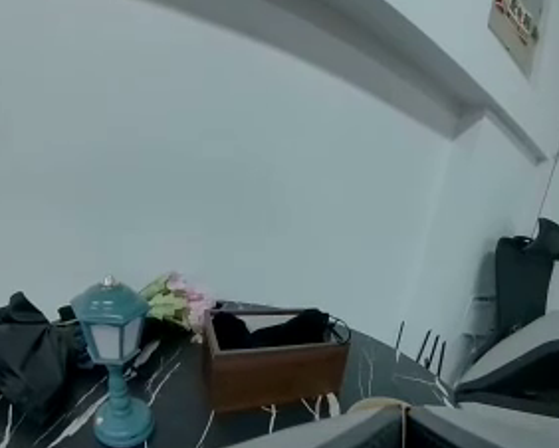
Prompt: What's the spatial distance between the brown wooden box at (x=280, y=363) and the spot at (x=308, y=435) (centimeters)?
Response: 33.6

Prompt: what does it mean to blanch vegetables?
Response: boil them briefly, then cool in ice water

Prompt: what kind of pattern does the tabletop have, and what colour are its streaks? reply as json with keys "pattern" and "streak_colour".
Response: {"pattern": "marble veining", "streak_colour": "white"}

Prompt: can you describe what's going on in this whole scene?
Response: a dark table stands against a plain pale wall, with a teal lantern-style lamp, some pink and pale green flowers, a brown box holding something black, and a crumpled black item at the left. parts of the gripper show along the bottom and right edges, and a bit of a picture or sign is visible high up on the right.

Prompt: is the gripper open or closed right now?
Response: it looks open

Prompt: Distance of the spot at (x=332, y=163) from the lens (centimeters)?
Response: 79.4

Prompt: Figure out whether the brown wooden box at (x=280, y=363) or the spot at (x=308, y=435) is nearer the camera.
Response: spot at (x=308, y=435)

